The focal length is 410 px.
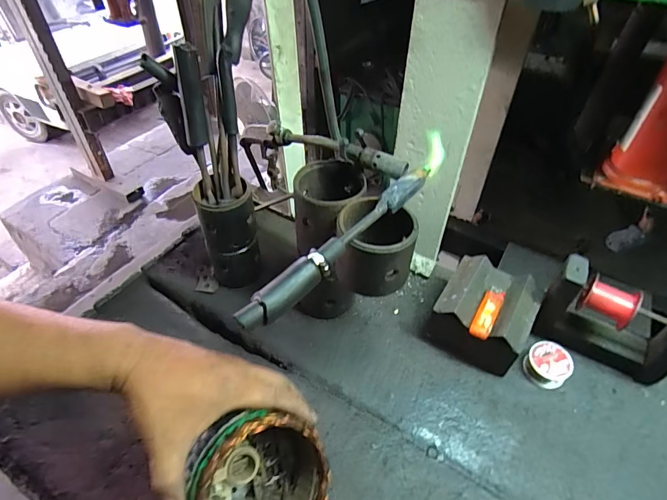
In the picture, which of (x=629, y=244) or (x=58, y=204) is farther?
(x=58, y=204)

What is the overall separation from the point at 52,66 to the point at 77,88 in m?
0.135

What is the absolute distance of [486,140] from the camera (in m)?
0.942

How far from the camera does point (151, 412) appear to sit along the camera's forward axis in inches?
13.31

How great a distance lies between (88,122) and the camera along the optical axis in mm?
2267

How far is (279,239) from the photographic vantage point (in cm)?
77.2

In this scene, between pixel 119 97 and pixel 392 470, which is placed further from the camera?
pixel 119 97

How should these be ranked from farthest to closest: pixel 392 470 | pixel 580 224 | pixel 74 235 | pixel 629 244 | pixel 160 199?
pixel 160 199 → pixel 74 235 → pixel 580 224 → pixel 629 244 → pixel 392 470

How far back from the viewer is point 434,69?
2.087 feet

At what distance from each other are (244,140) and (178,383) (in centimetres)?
40.4

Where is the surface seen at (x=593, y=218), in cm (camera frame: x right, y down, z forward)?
(132.4, -16.1, 208.7)

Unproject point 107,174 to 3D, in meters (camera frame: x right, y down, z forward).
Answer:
(-1.367, -0.456, 2.478)

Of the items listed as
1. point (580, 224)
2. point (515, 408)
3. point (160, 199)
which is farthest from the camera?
point (160, 199)

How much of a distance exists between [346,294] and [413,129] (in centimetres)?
32.2

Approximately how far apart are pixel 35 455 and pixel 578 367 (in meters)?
0.721

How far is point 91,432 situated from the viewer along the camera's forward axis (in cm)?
53.2

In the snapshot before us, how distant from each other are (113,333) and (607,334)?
607 mm

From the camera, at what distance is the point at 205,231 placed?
0.583 metres

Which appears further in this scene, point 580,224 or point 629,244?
point 580,224

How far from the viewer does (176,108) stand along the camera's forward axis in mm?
538

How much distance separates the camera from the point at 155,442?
13.11 inches

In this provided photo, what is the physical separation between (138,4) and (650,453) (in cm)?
261.7

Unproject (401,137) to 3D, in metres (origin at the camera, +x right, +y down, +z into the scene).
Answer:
(0.122, -0.203, 0.736)
